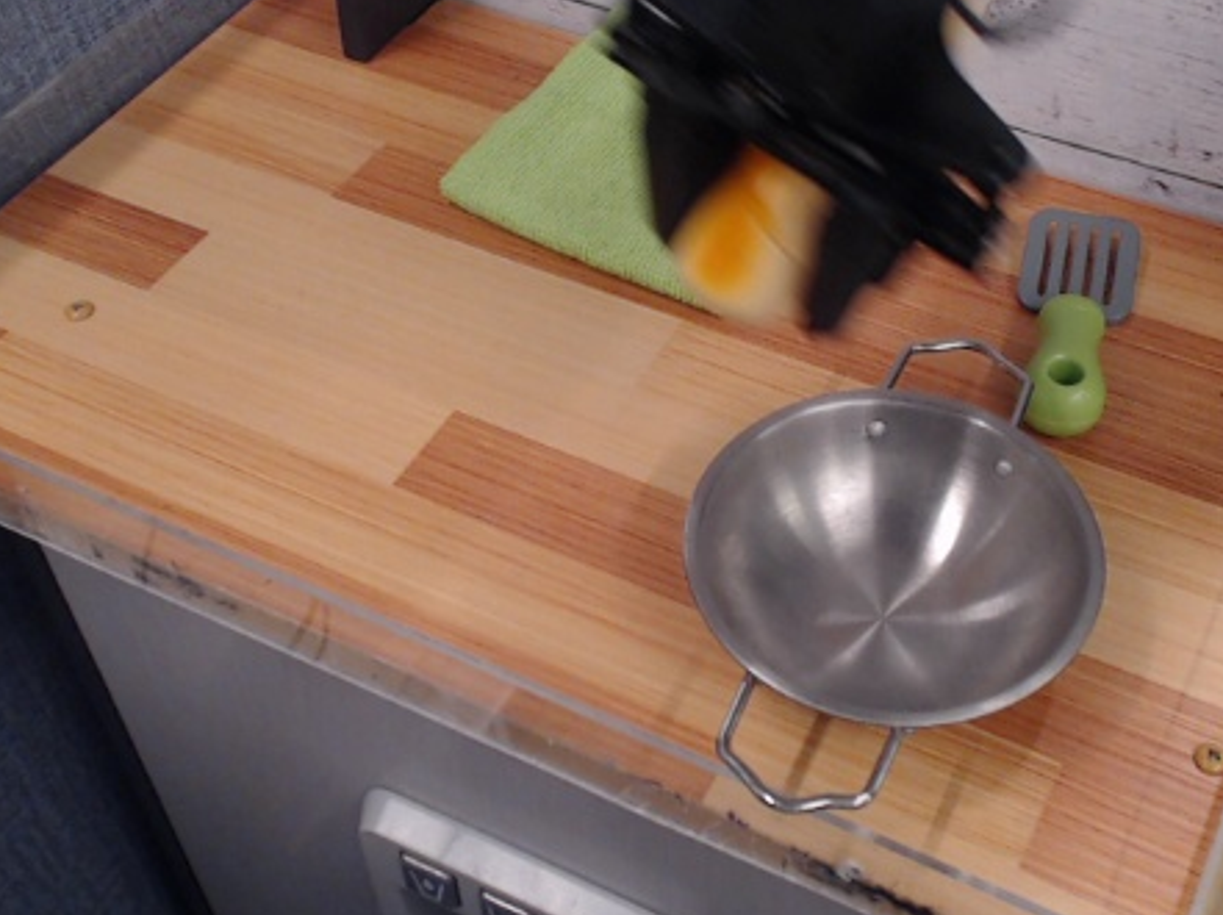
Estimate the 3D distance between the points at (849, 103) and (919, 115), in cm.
1.5
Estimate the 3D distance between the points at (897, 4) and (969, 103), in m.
0.03
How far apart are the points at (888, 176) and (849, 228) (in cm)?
1.4
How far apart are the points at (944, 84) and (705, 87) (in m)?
0.05
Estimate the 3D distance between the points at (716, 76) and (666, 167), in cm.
2.5
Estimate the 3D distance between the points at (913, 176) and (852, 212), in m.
0.01
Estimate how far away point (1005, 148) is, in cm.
34.6
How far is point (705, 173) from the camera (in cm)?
39.5
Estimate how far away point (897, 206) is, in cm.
35.2
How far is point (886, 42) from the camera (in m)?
0.34
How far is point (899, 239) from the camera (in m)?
0.36
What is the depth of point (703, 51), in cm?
36.8
